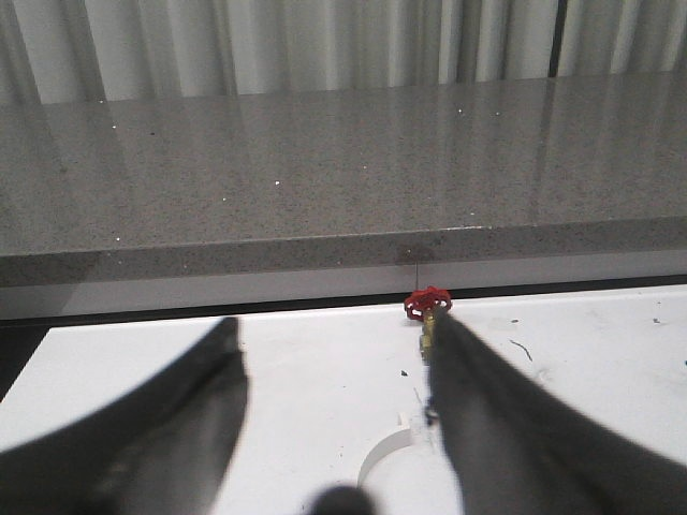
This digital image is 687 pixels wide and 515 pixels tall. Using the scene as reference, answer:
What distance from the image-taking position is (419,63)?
1.165 metres

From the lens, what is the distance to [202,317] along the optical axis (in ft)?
1.998

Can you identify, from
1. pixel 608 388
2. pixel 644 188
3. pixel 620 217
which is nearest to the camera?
pixel 608 388

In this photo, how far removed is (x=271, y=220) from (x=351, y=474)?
0.964 feet

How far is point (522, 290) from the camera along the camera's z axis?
2.050 feet

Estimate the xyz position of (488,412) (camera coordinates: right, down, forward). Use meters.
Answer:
(0.024, 0.030, 0.088)

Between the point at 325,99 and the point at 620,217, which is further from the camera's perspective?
the point at 325,99

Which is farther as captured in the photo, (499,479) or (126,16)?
(126,16)

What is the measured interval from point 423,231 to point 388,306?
102 millimetres

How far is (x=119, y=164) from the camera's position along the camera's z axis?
793 mm

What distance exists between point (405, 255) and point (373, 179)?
0.152 meters

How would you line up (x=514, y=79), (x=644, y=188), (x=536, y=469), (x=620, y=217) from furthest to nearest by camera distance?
1. (x=514, y=79)
2. (x=644, y=188)
3. (x=620, y=217)
4. (x=536, y=469)

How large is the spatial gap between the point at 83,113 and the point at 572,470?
1166 mm

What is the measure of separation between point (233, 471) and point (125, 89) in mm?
941

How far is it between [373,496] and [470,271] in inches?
11.14

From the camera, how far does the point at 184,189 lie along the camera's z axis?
0.701 meters

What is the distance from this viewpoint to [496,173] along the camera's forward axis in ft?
2.289

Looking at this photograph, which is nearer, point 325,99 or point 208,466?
point 208,466

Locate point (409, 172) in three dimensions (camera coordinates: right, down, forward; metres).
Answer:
(0.089, -0.084, 0.716)

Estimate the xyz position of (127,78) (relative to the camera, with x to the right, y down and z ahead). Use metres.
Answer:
(-0.459, -0.327, 1.121)

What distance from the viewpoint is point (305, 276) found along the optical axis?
1.970 feet

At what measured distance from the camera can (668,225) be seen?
57.6 cm

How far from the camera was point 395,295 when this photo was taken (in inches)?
24.51
